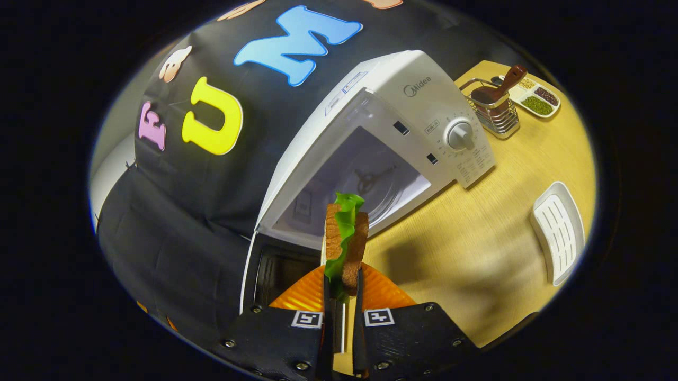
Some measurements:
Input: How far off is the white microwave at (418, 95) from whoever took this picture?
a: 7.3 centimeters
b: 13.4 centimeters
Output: b
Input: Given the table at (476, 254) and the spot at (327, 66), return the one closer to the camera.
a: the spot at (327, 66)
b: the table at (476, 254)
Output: b
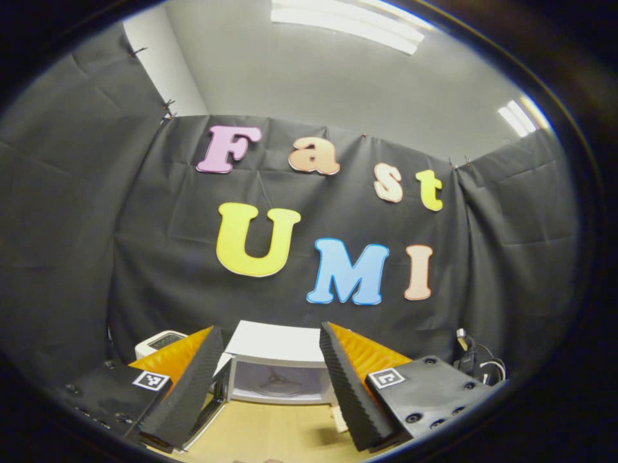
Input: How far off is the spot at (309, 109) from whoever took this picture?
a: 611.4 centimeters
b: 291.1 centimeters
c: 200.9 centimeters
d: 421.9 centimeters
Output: c
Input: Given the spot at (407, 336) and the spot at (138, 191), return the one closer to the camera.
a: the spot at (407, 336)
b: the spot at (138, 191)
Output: b
